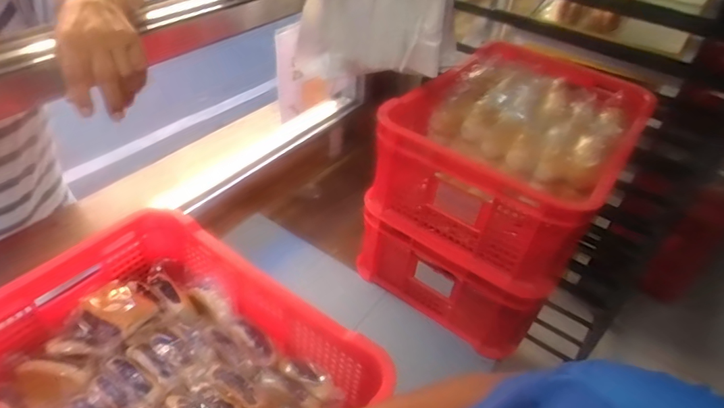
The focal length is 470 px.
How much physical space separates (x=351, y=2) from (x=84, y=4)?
444 millimetres

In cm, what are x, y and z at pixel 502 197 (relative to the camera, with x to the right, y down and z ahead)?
(21.1, -1.0, 70.2)

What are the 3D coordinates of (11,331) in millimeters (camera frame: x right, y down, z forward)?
(-510, 185, 683)

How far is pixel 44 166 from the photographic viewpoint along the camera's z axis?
0.916 m

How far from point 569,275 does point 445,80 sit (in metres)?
1.045

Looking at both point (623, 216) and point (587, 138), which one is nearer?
point (587, 138)

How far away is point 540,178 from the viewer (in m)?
0.816

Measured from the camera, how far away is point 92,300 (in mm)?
736

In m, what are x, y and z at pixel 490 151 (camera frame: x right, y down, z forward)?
(0.232, -0.094, 0.846)

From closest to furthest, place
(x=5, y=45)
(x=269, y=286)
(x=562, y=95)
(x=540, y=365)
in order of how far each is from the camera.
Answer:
(x=5, y=45) → (x=269, y=286) → (x=562, y=95) → (x=540, y=365)

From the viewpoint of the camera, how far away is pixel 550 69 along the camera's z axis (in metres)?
1.000

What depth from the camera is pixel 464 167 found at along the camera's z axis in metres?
0.728

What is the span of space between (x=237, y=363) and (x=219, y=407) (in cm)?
7.3

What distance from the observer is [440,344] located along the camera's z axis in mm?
938

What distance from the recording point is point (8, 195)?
34.45 inches

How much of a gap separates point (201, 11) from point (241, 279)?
1.621 feet

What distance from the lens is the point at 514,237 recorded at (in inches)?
28.18

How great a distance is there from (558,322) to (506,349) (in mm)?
760

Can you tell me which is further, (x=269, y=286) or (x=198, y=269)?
(x=198, y=269)

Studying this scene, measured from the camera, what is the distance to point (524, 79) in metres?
0.993

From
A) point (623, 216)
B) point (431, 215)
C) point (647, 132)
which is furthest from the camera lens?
point (623, 216)

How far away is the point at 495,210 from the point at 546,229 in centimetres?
8.0

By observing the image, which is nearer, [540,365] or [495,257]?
[495,257]
